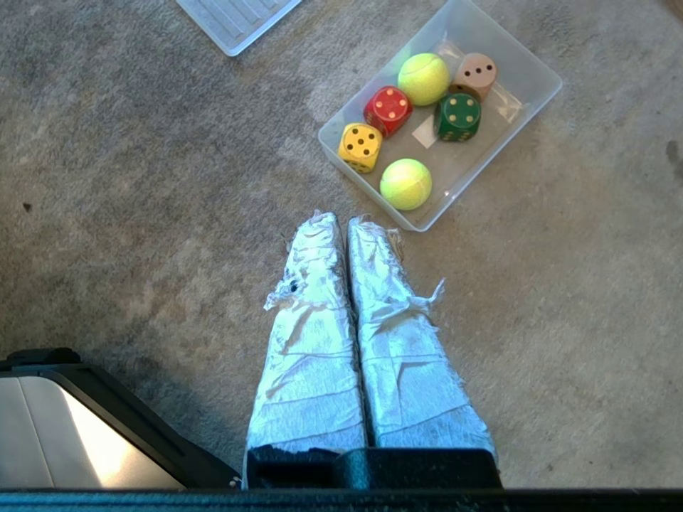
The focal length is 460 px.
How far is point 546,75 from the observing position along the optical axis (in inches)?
23.22

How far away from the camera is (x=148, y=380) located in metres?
0.588

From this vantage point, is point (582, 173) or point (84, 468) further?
point (582, 173)

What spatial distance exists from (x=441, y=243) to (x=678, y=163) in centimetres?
35.1

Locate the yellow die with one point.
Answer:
[361, 146]

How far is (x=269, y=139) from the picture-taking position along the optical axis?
0.632m

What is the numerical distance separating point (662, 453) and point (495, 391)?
23.3 cm

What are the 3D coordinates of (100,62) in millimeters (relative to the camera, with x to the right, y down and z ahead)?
(-349, -281, 628)

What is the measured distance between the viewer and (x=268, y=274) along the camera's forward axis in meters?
0.613

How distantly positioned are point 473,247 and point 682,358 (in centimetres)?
31.4

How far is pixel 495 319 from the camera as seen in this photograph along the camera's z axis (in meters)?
0.628

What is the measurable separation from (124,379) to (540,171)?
63.5 cm

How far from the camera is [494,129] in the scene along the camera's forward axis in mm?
648

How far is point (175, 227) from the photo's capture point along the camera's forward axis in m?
0.611

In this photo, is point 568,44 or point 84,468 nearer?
point 84,468

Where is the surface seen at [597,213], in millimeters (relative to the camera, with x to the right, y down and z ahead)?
(348, -58, 652)

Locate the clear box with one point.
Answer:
(529, 63)

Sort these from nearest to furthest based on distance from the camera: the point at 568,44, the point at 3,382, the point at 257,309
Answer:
the point at 3,382, the point at 257,309, the point at 568,44

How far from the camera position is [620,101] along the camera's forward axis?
671 millimetres

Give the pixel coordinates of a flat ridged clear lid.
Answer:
(237, 18)
